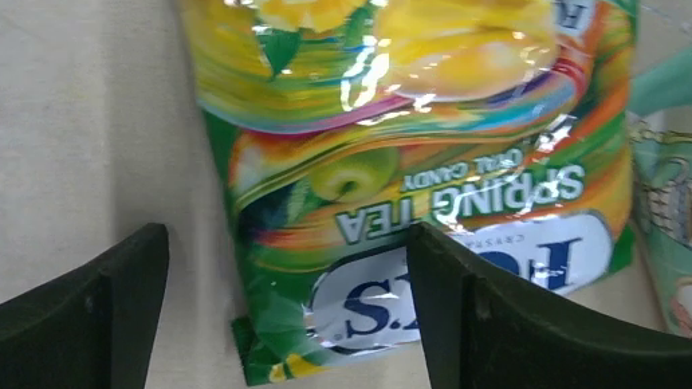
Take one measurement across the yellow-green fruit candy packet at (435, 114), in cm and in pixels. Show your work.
Real span ≈ 11.8 cm
Opposite edges: (205, 117), (624, 112)
Span in pixels = √((624 - 205)² + (117 - 112)²) = 419 px
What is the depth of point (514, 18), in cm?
13.1
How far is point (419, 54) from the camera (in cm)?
12.7
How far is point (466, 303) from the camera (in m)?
0.100
